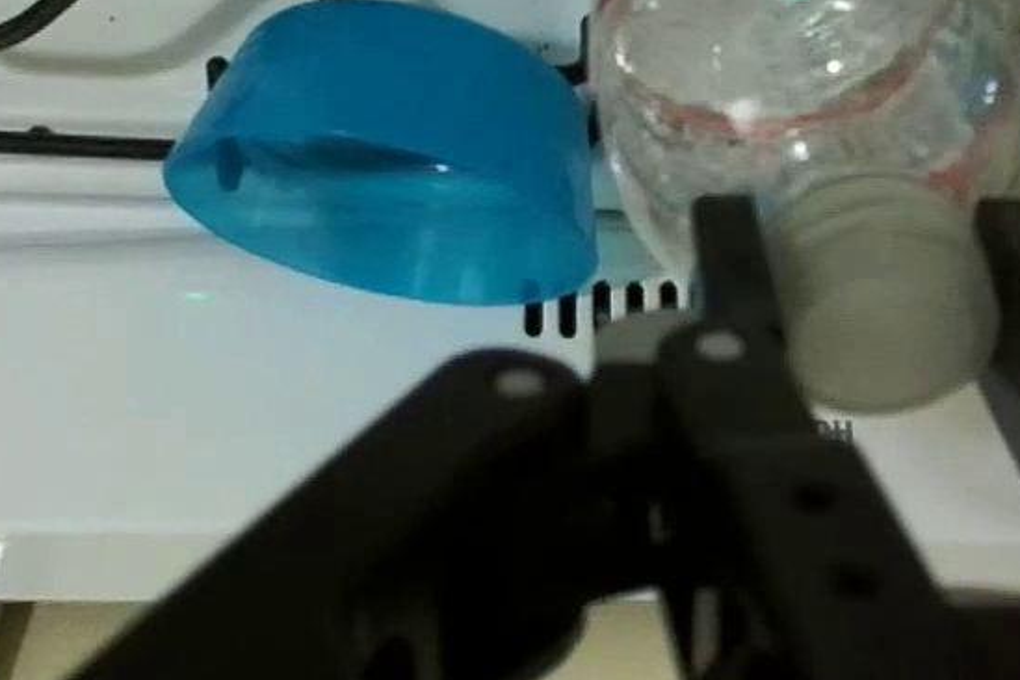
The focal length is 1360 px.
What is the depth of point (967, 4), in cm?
18.5
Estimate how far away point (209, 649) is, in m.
0.088
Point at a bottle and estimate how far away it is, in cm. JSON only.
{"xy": [812, 82], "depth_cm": 17.8}
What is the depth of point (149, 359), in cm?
41.3
